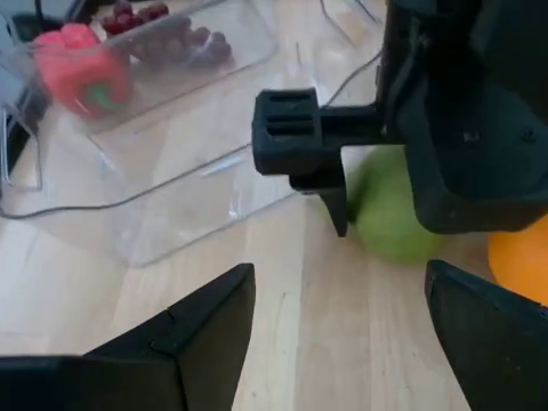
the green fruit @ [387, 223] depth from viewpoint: 210 mm
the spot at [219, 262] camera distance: 284 mm
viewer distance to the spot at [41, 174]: 373 mm
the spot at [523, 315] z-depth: 65 mm
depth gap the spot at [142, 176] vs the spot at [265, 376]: 108 mm
